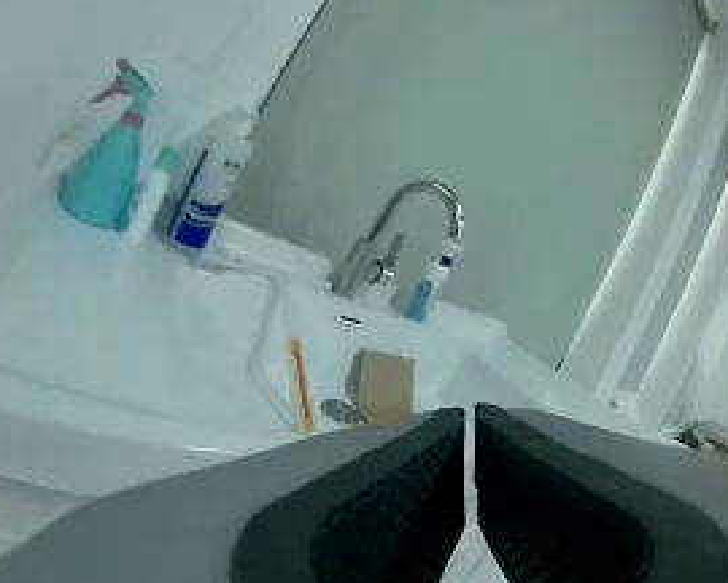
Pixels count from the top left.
[request] How far does point (370, 481) lie from the point of view of this shot, in m? Reply in plain English.
[reply] Estimated at 0.083m.
[request] What's the distance to point (688, 411) from the camera position, in m? Reply in plain English.
[reply] Roughly 2.654m from the viewpoint.
[request] Which is nearer in depth, the spray bottle at (106, 157) or point (322, 17)? Reply in plain English.
[reply] The spray bottle at (106, 157) is closer to the camera.
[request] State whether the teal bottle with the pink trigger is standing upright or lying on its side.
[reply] It is standing upright on the counter.
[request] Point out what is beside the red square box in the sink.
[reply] The box-like item in the sink is brown, not red; a round metal drain is beside it.
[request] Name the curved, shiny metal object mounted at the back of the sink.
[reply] A faucet
[request] Identify the one closer to the camera: point (125, 174) or point (249, 349). Reply in plain English.
[reply] Point (125, 174) is closest.
